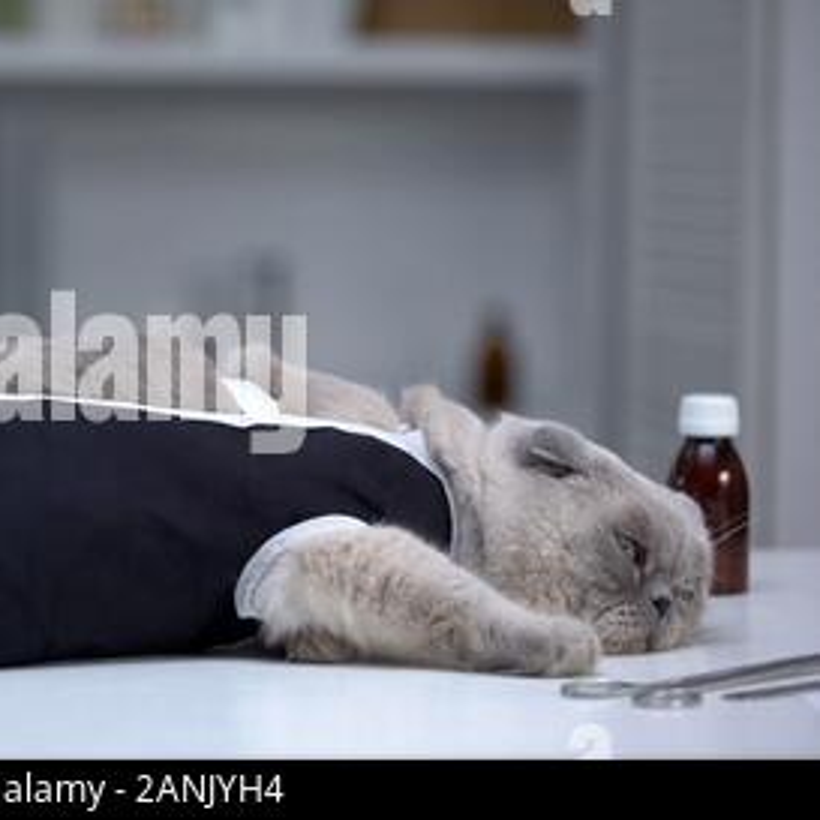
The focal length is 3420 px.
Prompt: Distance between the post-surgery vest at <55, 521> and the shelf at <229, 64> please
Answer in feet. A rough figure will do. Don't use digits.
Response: five feet

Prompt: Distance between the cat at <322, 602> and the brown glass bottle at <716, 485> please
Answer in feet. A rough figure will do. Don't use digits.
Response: one foot

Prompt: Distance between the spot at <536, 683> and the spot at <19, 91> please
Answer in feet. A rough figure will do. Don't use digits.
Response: six feet

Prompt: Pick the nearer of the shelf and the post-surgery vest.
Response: the post-surgery vest

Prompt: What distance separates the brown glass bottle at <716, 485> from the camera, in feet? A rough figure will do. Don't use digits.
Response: six feet

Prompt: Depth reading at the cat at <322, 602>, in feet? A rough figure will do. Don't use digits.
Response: five feet

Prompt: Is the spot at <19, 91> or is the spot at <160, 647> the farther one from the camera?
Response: the spot at <19, 91>

